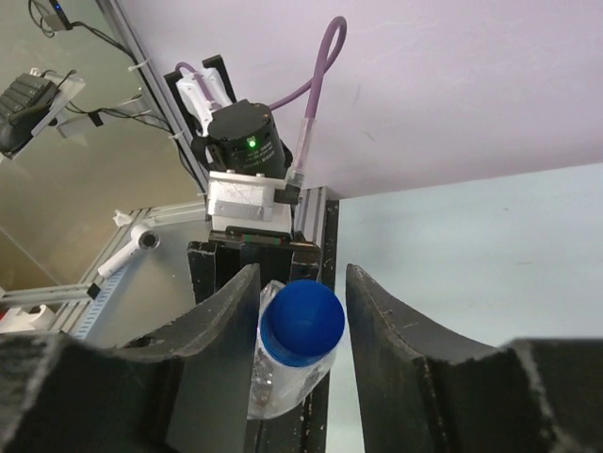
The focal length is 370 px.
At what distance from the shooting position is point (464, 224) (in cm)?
70.5

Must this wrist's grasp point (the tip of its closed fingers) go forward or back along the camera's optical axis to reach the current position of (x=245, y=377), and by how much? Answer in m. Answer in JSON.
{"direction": "back", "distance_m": 0.039}

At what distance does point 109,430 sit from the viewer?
4.3cm

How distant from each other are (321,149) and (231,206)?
2.108 feet

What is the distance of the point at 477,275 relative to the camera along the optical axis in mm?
610

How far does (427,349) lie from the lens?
66mm

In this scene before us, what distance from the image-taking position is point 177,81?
530 mm

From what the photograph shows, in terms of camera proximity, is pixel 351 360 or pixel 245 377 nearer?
pixel 245 377

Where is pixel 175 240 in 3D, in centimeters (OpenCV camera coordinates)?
(-32.2, 2.7, 91.0)

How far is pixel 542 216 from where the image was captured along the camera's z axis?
66.8 cm

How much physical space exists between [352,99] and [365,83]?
0.04 metres

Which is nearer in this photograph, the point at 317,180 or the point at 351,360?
the point at 351,360

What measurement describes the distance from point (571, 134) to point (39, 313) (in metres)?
1.20

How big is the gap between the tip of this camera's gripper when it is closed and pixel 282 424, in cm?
43.5

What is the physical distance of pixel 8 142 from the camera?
0.57 metres

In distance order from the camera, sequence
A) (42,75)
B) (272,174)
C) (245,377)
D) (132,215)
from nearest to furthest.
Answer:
1. (245,377)
2. (272,174)
3. (42,75)
4. (132,215)

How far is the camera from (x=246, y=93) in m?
0.78

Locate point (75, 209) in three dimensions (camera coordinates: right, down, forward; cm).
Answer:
(-74.1, -6.5, 117.6)

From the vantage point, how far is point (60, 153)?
101.6cm

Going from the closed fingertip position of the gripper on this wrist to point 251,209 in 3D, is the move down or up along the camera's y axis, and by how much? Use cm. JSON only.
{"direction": "up", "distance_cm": 2.9}

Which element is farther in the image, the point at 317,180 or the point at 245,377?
the point at 317,180

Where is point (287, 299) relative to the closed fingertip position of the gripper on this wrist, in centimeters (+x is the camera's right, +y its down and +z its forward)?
(-0.5, 0.9, -1.2)

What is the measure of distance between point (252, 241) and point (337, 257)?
0.46 meters

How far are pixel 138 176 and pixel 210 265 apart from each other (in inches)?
33.72

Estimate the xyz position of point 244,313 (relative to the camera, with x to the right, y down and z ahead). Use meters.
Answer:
(-0.018, 0.025, 0.109)

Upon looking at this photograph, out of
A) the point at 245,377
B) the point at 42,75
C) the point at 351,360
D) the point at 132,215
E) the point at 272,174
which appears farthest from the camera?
the point at 132,215

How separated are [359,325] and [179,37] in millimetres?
776
